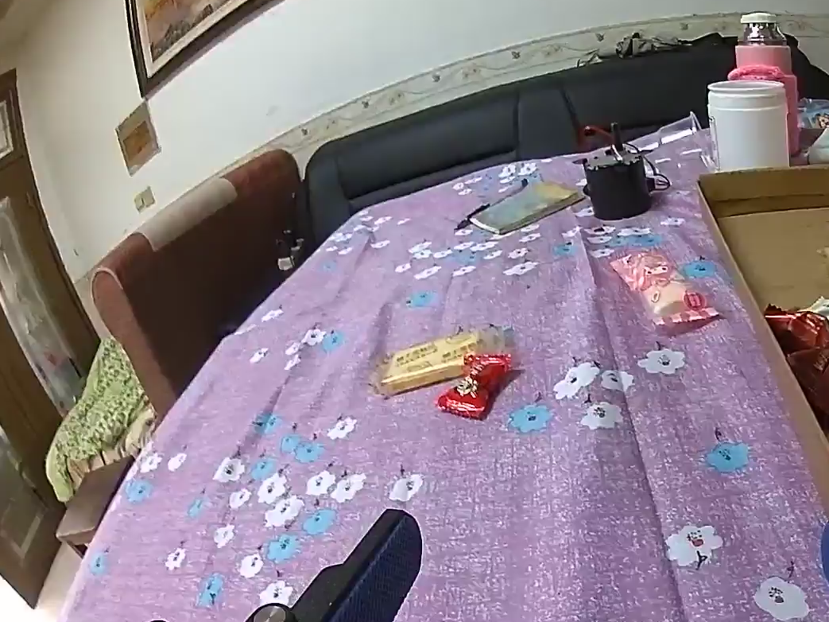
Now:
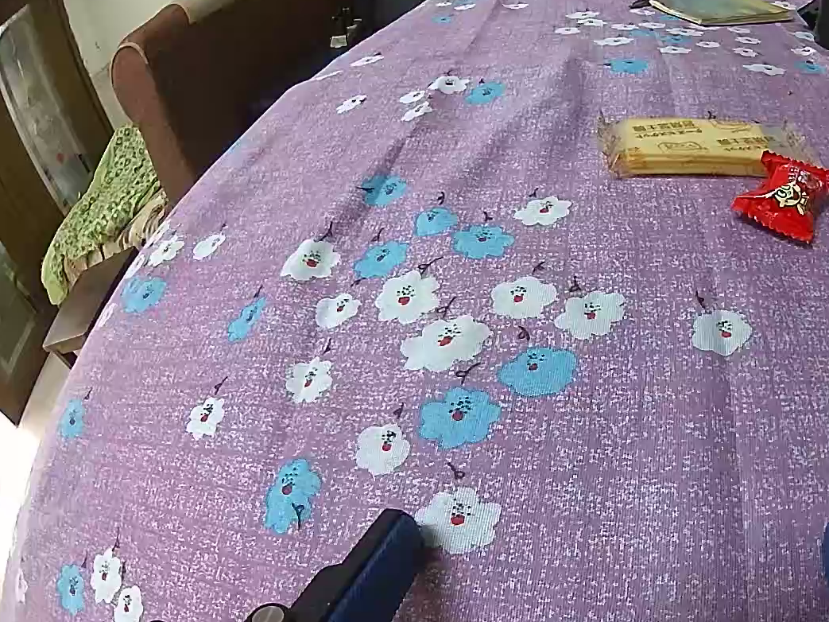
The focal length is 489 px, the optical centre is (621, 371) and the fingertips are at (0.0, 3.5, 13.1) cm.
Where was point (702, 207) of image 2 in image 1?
[426, 408]
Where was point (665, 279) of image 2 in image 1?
[389, 461]
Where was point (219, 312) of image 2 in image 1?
[184, 502]
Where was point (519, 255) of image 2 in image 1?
[324, 458]
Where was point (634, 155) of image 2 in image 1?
[390, 382]
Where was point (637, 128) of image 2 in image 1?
[399, 359]
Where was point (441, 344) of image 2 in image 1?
[281, 512]
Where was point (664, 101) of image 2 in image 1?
[433, 326]
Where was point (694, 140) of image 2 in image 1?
[428, 360]
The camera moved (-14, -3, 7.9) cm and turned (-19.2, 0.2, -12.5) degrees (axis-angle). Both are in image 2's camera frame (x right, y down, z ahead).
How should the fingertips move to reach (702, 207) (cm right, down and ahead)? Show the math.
Match in image 1: (426, 408)
Lens distortion: too large to triangulate
Depth ≈ 18.0 cm
Right of the camera ≈ 3.1 cm
Down from the camera ≈ -6.3 cm
Offset = (right, down, depth) - fingertips = (3.1, -6.3, 18.0) - (0.0, 3.5, 13.1) = (3.1, -9.8, 4.9) cm
If I closed now, would that point be between the fingertips? no
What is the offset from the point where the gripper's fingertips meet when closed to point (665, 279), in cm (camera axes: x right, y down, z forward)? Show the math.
Match in image 1: (389, 461)
Lens distortion: too large to triangulate
Depth ≈ 15.8 cm
Right of the camera = (x - centre x) * depth / focal length = (665 - 621) * 15.8 / 489 = 1.4 cm
Down from the camera = (y - centre y) * depth / focal length = (279 - 371) * 15.8 / 489 = -3.0 cm
Offset = (right, down, depth) - fingertips = (1.4, -3.0, 15.8) - (0.0, 3.5, 13.1) = (1.4, -6.5, 2.7) cm
If I closed now, would that point be between the fingertips? no
